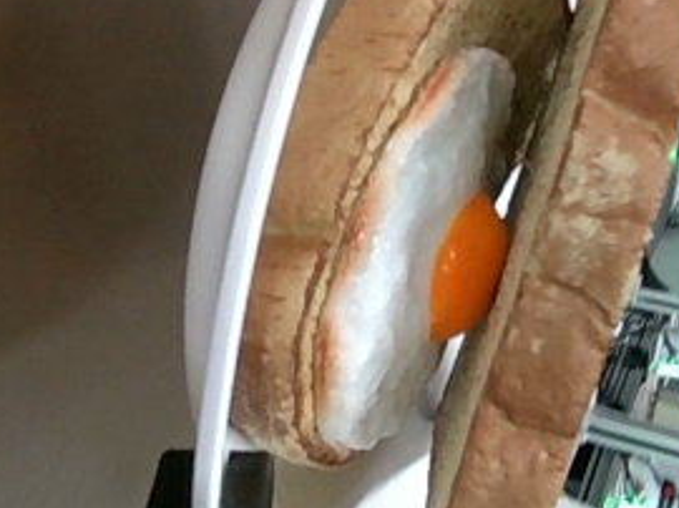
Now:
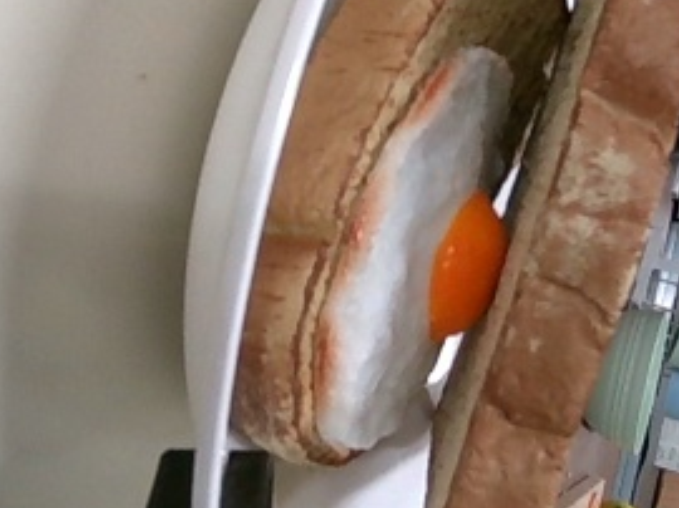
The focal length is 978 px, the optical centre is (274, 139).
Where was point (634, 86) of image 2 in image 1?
moved
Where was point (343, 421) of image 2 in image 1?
moved
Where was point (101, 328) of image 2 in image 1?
out of view
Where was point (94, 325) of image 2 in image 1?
out of view
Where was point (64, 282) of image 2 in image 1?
out of view
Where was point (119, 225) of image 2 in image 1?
out of view
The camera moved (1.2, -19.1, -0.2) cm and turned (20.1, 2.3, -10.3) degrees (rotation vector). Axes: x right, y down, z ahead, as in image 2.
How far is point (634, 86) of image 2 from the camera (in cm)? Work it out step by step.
Match in image 1: it moved, so can't triangulate
Depth ≈ 16.6 cm
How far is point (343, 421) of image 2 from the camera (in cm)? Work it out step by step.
Match in image 1: it moved, so can't triangulate
Depth ≈ 19.2 cm
